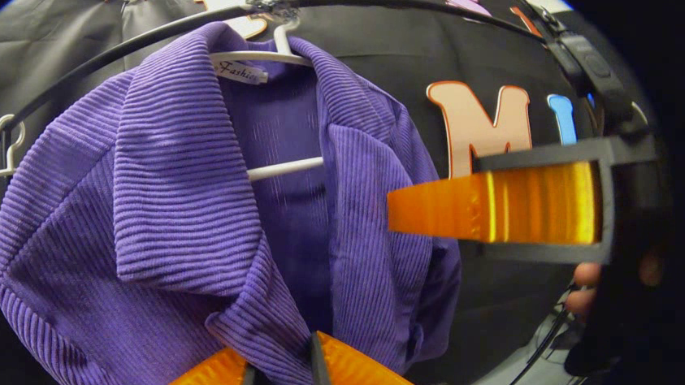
camera to the purple ribbed jacket located at x=188, y=205 distance pls
A: 4.0 cm
B: 8.3 cm
Answer: B
how far the purple ribbed jacket located at x=188, y=205 from point x=376, y=304
A: 3.4 cm
B: 6.7 cm
C: 26.8 cm
D: 13.4 cm
Answer: D
how far away is the black curved rail located at x=106, y=58 from the camera in this shot
A: 13.1 cm
B: 7.5 cm
Answer: A
